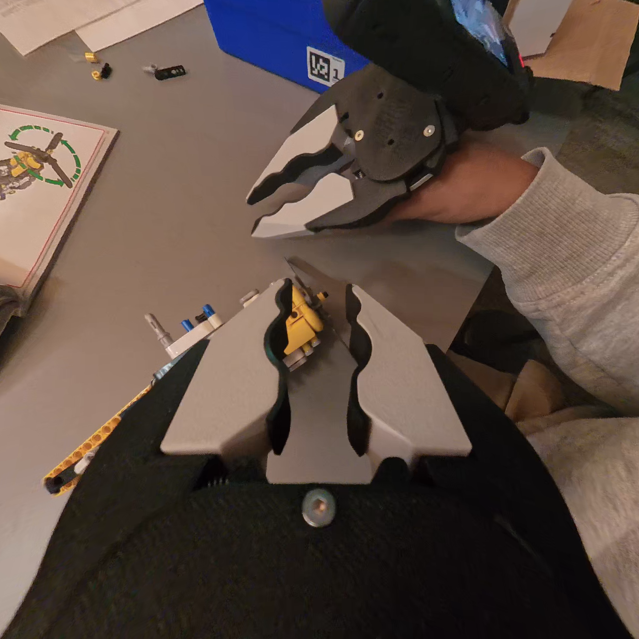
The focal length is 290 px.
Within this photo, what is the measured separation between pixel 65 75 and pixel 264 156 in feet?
0.758

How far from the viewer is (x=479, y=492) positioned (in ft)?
0.185

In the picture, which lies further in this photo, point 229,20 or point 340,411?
point 229,20

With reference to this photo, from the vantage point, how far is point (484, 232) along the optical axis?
193 millimetres

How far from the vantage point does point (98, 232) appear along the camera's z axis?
25.8cm

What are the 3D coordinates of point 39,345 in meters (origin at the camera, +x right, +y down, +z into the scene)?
(-0.222, 0.019, 0.233)

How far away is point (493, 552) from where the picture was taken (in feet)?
0.150

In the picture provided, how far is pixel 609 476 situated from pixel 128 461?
224 millimetres

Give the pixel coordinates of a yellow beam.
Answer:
(94, 440)

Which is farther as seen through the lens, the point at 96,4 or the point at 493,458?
the point at 96,4

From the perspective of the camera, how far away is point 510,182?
0.584 feet

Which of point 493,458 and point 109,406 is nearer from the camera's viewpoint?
point 493,458

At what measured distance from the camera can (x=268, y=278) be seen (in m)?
0.255

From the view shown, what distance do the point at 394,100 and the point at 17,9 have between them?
0.466 meters

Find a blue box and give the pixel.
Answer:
(270,26)

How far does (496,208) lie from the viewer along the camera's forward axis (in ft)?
0.608

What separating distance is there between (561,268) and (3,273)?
430mm

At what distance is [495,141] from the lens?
30.3cm

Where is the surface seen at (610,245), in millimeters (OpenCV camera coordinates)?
(186, -48, 178)
